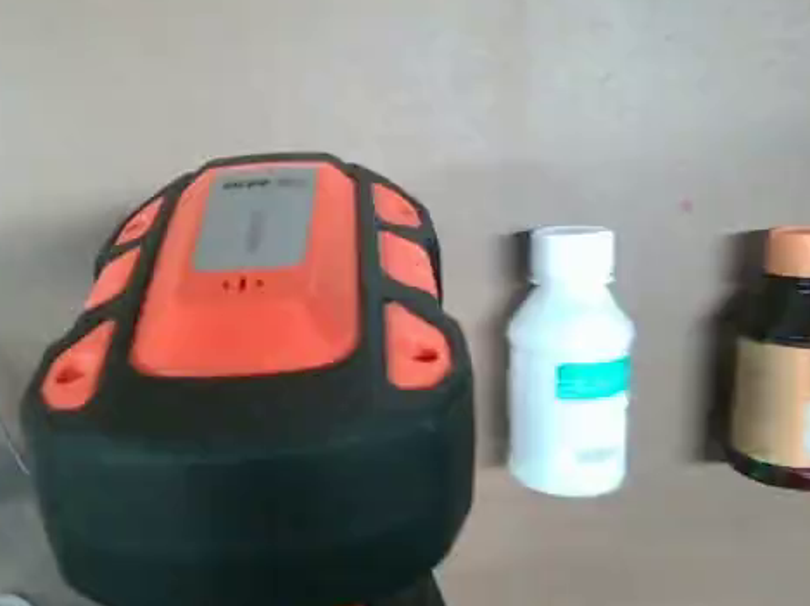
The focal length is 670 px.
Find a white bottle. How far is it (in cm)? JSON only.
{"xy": [572, 377], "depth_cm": 24.1}
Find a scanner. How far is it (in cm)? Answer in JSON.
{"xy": [242, 297], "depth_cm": 9.2}
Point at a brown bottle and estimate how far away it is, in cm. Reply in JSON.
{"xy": [805, 366], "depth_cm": 24.5}
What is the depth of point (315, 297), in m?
0.092
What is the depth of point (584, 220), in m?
0.267
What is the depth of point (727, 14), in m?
0.246
